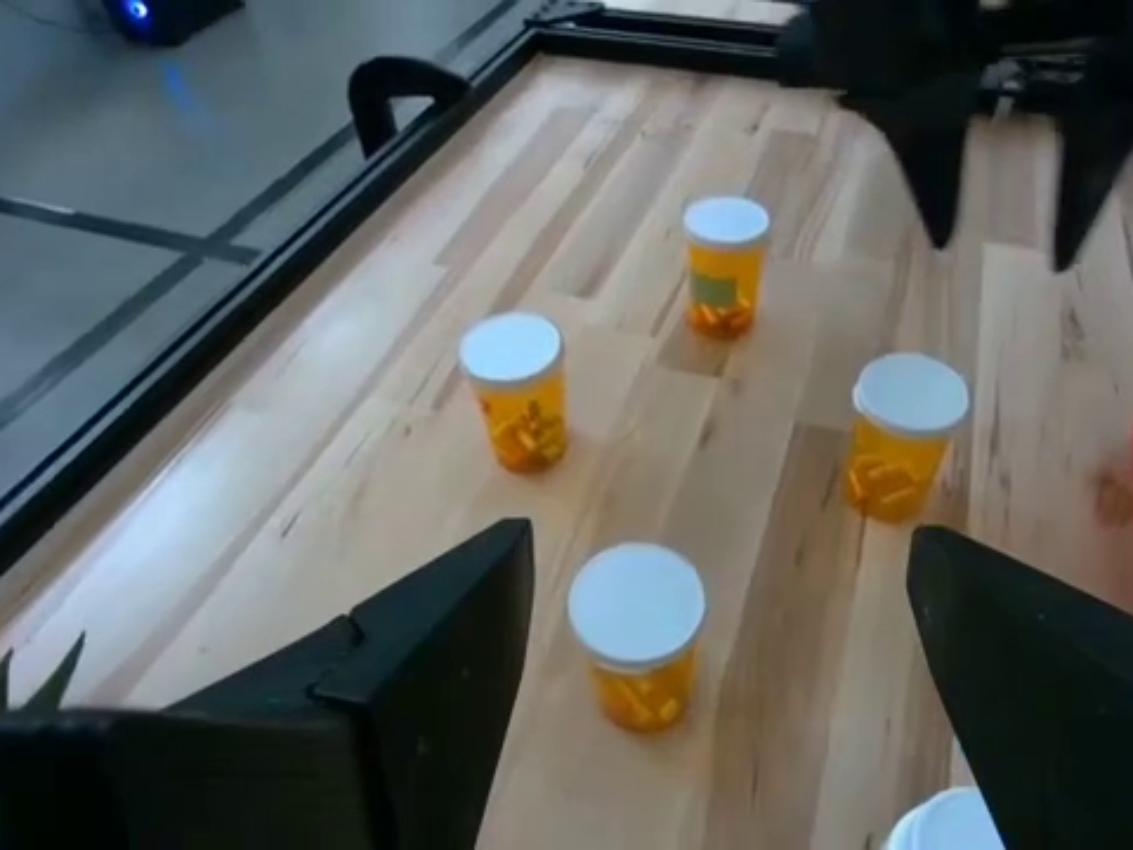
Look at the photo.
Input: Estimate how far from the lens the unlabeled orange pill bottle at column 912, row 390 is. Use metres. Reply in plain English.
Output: The camera is separated from the unlabeled orange pill bottle at column 912, row 390 by 0.313 metres.
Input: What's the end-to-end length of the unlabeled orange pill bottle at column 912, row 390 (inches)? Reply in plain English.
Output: Measured along its longest side, the unlabeled orange pill bottle at column 912, row 390 is about 2.9 inches.
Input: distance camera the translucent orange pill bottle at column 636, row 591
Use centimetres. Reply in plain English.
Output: Along the camera's viewing axis, the translucent orange pill bottle at column 636, row 591 is 25.2 centimetres out.
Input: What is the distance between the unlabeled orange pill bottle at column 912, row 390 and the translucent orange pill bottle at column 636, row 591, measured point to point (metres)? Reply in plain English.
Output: The unlabeled orange pill bottle at column 912, row 390 and the translucent orange pill bottle at column 636, row 591 are 0.144 metres apart.
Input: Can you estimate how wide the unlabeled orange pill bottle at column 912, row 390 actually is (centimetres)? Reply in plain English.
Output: To fit around the unlabeled orange pill bottle at column 912, row 390, the fingers should spread 3.8 centimetres.
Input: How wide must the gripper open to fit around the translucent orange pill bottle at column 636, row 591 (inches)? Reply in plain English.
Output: The translucent orange pill bottle at column 636, row 591 is approximately 1.4 inches in width.
